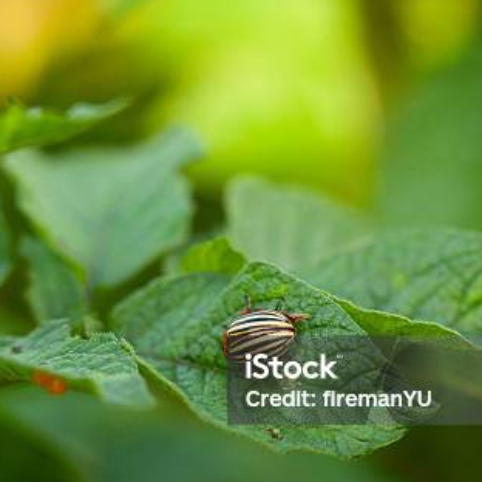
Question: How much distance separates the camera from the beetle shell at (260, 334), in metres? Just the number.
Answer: 0.223

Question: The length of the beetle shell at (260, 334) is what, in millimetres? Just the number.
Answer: 11

